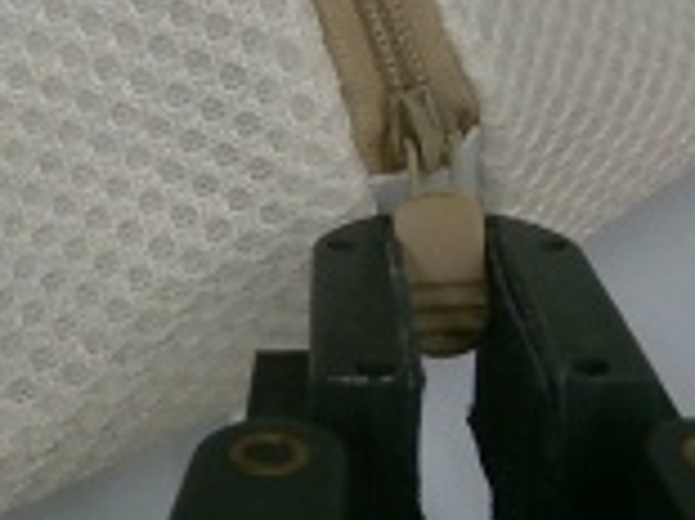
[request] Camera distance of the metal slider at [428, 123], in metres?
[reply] 0.102 m
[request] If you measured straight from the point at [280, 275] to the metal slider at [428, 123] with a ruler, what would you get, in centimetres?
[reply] 2.5 cm
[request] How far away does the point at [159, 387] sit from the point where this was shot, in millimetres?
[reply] 118 mm
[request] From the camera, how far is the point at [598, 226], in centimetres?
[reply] 15.2 cm
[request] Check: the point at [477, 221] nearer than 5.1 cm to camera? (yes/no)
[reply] no
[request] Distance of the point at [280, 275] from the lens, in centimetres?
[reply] 11.3 cm
